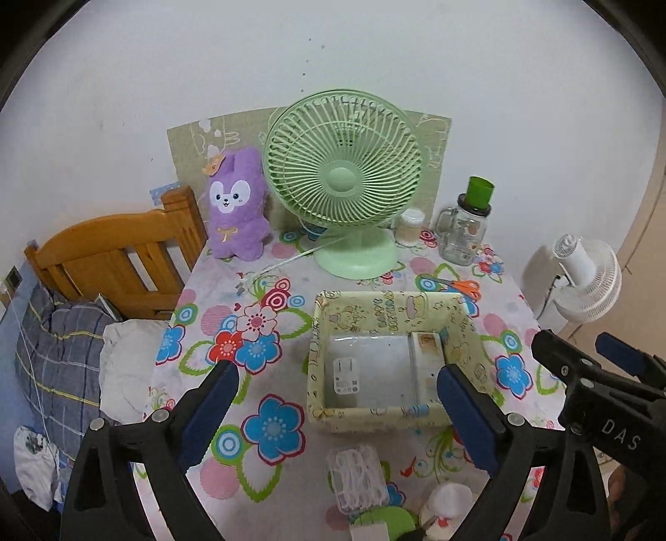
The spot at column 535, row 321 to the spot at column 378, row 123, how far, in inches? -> 18.3 inches.
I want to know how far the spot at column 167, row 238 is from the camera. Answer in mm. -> 527 millimeters.
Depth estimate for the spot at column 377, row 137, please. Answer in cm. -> 24.9 centimeters.
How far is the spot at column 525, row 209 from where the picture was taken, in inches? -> 22.0 inches.
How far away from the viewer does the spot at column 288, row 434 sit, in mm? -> 284 millimeters.
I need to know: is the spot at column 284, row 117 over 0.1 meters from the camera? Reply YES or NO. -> YES.
